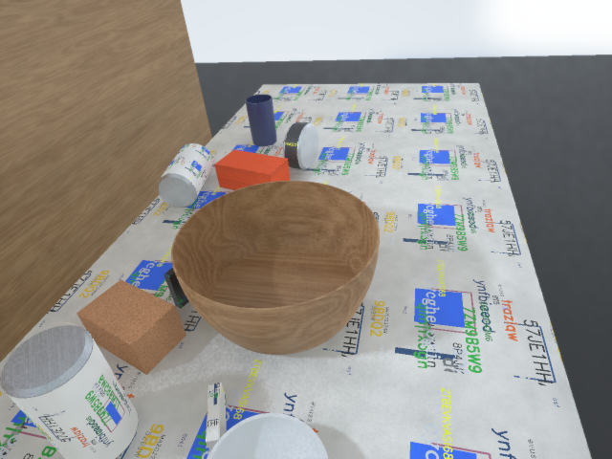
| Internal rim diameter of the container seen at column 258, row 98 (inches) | 2.0 |
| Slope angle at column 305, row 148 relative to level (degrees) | 90 |
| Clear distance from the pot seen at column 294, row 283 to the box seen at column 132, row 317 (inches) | 0.7 |
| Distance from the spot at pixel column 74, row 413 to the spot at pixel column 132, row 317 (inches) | 5.1 |
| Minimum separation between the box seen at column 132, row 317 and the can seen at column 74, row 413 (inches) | 1.3 |
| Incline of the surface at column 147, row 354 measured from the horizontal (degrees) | 90 |
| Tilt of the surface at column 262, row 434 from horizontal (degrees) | 49 |
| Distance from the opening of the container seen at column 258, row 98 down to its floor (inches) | 3.5 |
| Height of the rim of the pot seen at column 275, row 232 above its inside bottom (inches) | 3.6 |
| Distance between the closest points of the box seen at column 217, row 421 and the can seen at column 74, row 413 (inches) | 2.8 |
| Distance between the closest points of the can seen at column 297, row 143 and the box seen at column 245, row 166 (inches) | 0.7 |
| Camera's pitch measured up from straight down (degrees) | 54 |
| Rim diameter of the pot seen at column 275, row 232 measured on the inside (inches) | 8.9 |
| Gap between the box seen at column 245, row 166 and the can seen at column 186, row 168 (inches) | 0.7 |
